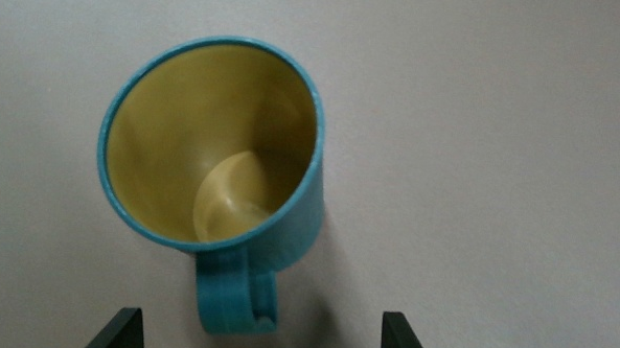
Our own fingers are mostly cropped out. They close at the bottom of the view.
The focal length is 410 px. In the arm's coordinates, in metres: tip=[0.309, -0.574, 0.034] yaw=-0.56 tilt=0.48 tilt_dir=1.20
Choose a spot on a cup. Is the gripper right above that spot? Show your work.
Cup: pixel (209, 146)
Spot straight below the gripper: (263, 333)
Gap right in the picture ≈ -0.033 m
Gap up in the picture ≈ 0.096 m
Picture right, in the arm's axes = (cos(yaw), sin(yaw)) = (cos(-0.56), sin(-0.56)) = (0.847, -0.531)
Picture up, in the arm's axes = (-sin(yaw), cos(yaw)) = (0.531, 0.847)
Move = gap right × picture right + gap up × picture up = -0.033 × (0.847, -0.531) + 0.096 × (0.531, 0.847) = (0.023, 0.099) m
New position = tip + move = (0.309, -0.574) + (0.023, 0.099) = (0.332, -0.475) m
Distance to move = √(0.023² + 0.099²) = 0.102 m
Lined up (within 0.02 m)? 0.102 ≥ 0.02, so no
